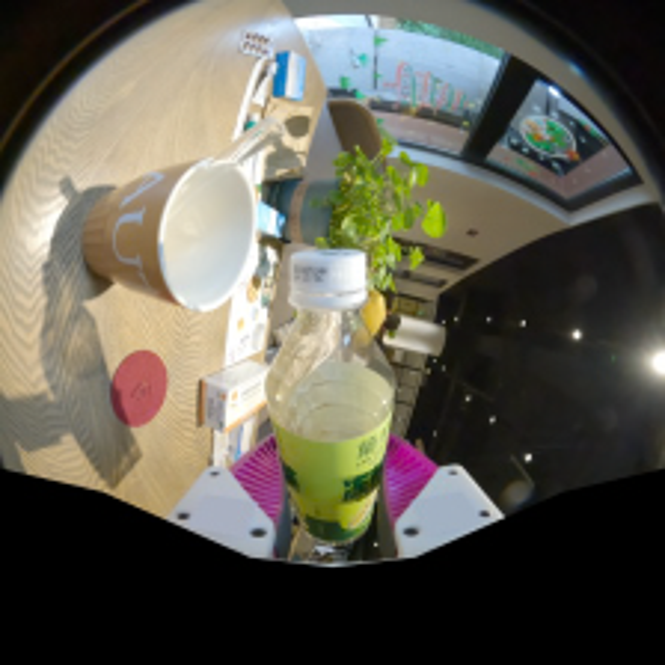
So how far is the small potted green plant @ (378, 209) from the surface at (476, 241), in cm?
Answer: 283.2 cm.
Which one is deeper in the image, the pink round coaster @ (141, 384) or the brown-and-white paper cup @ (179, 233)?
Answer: The pink round coaster.
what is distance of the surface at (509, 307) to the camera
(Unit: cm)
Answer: 303.6 cm.
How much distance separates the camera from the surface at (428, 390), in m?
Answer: 5.669 m.
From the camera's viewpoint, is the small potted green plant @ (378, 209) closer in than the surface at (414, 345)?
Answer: Yes.
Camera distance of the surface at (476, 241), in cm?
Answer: 256.5 cm.
